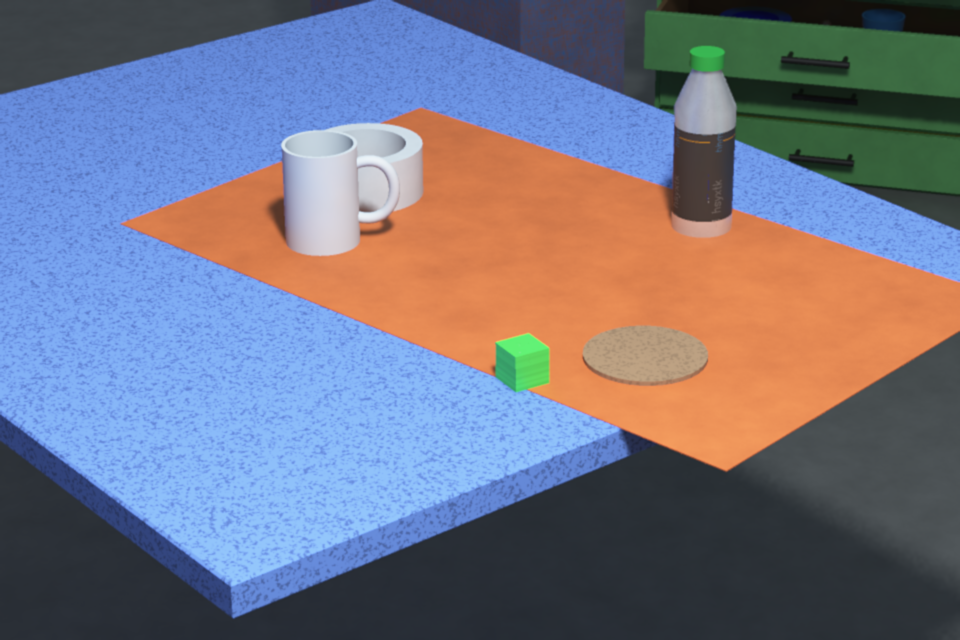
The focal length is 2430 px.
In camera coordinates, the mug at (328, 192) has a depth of 6.9 feet.
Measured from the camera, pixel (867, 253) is 7.0 feet away.
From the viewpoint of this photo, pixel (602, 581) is 9.4 feet away.
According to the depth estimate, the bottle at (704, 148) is 7.0 feet from the camera.
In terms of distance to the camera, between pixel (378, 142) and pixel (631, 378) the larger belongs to pixel (378, 142).
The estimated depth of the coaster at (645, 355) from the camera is 6.4 feet.
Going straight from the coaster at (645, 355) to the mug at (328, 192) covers 1.1 feet.
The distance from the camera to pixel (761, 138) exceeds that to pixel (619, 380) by 6.7 feet.
